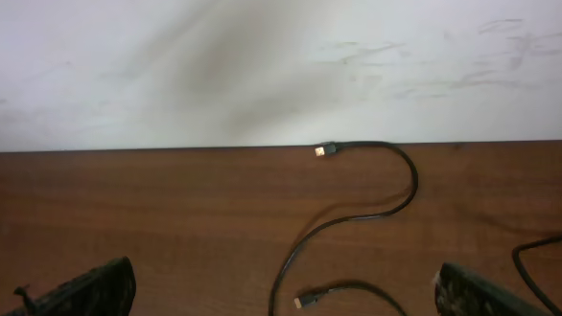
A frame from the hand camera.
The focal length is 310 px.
Tell me how far into the scene the surface at x=152, y=52 sits, measured from the camera. I need it in mm. Tell me briefly. 331 mm or so.
In the actual world, the surface at x=347, y=17 is how far from the white wall seen at x=270, y=67, in mm? Tell me briefly. The distance is about 99 mm.
How far is the white wall seen at x=270, y=67 from me, looking through this camera, in mm? Tell me briefly. Approximately 329 mm.
How much depth separates the surface at x=347, y=17 from the surface at x=443, y=96, in mm? Tell me briefly. Just about 78 mm.
